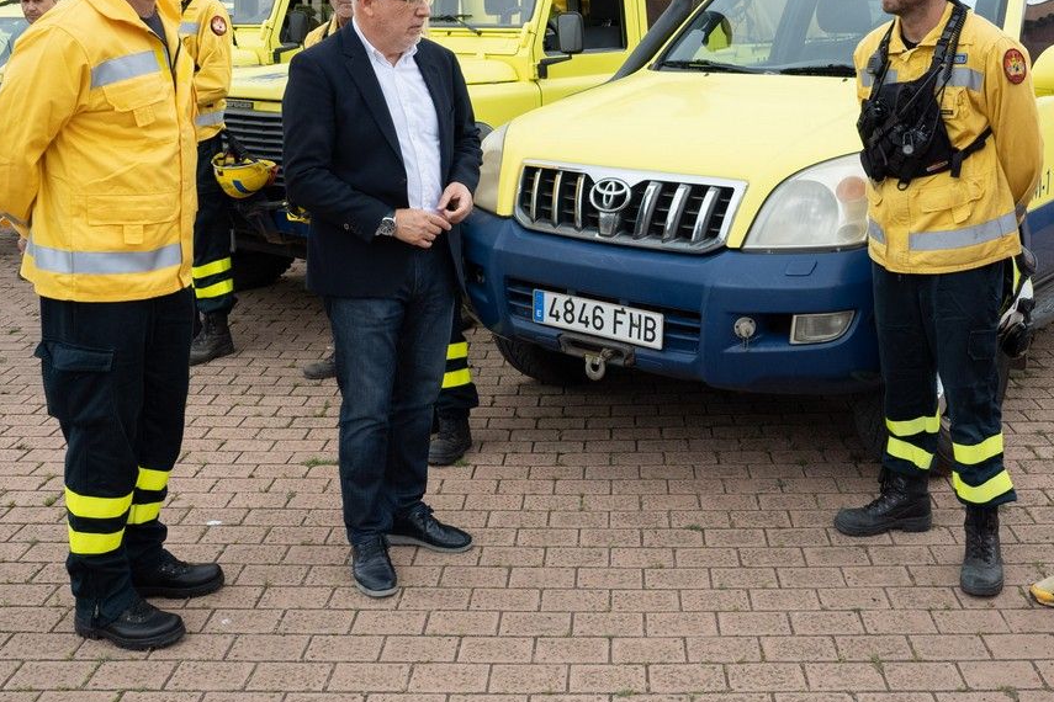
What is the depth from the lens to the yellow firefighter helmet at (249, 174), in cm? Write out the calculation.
Edge pixels: (213, 170), (278, 170)
Real span across the view ≈ 31.7 cm
Span in the image = 278 - 213 = 65 px
Focal length ≈ 1180 px
Depth = focal length * real span / span in the image = 1180 * 31.7 / 65 = 575.5 cm
